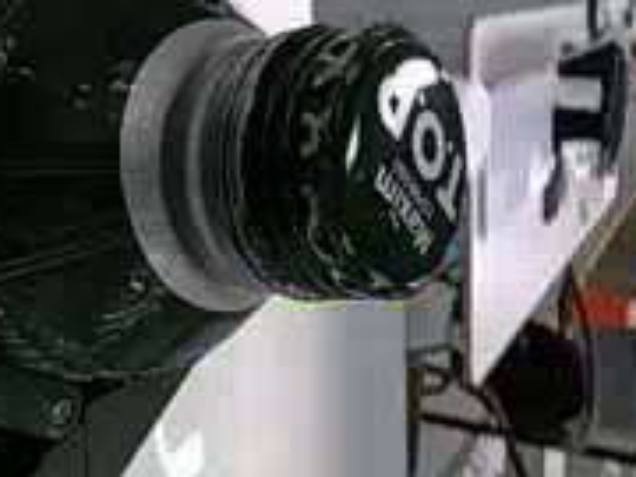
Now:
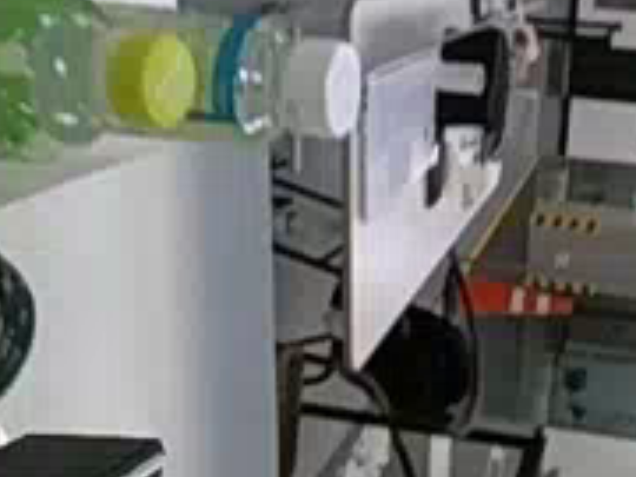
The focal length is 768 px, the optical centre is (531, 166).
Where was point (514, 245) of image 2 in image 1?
[628, 258]
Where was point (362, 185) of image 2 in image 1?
[481, 200]
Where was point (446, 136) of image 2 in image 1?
[563, 150]
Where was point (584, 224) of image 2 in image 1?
out of view
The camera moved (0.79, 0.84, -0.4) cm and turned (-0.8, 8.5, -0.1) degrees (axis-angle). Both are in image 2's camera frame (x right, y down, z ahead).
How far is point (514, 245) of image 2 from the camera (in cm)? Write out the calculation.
Match in image 1: (628, 258)
Lens distortion: small
Corrected for the turn = (628, 258) rotated by (0.8, -8.5, 0.1) degrees = (513, 247)
Disparity in y = 247 - 245 = 2 px, too small to triangulate
Estimated depth ≈ 837.3 cm
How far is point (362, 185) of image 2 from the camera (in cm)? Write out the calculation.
Match in image 1: (481, 200)
Lens distortion: small
Corrected for the turn = (481, 200) rotated by (0.8, -8.5, 0.1) degrees = (365, 190)
Disparity in y = 190 - 185 = 5 px, too small to triangulate
Estimated depth ≈ 117.2 cm
